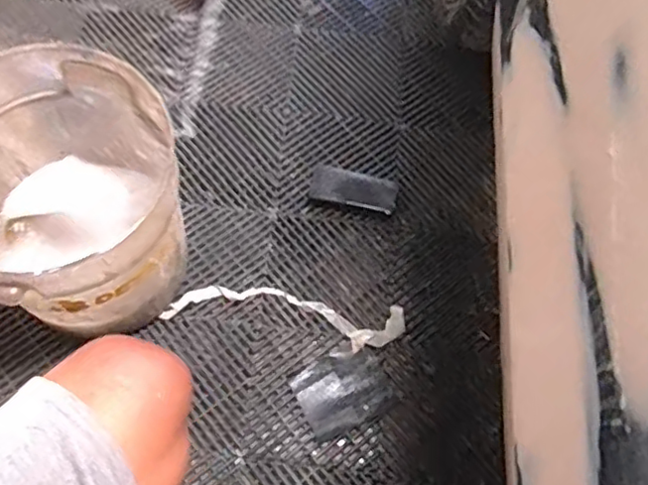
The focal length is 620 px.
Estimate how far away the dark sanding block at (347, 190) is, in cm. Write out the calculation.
Edge pixels: (309, 182), (397, 197)
Physical size ~ 15.2 cm
Apparent size = sqrt((397 - 309)**2 + (197 - 182)**2) = 89 px
Distance from the camera = focal length * physical size / apparent size = 620 * 15.2 / 89 = 105.9 cm
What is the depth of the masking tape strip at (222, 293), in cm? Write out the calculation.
Edge pixels: (174, 300), (403, 334)
Physical size ~ 36.3 cm
Apparent size = sqrt((403 - 174)**2 + (334 - 300)**2) = 232 px
Distance from the camera = focal length * physical size / apparent size = 620 * 36.3 / 232 = 97.0 cm
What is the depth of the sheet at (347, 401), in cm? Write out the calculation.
Edge pixels: (302, 413), (385, 372)
Physical size ~ 14.1 cm
Apparent size = sqrt((385 - 302)**2 + (413 - 372)**2) = 93 px
Distance from the camera = focal length * physical size / apparent size = 620 * 14.1 / 93 = 94.0 cm
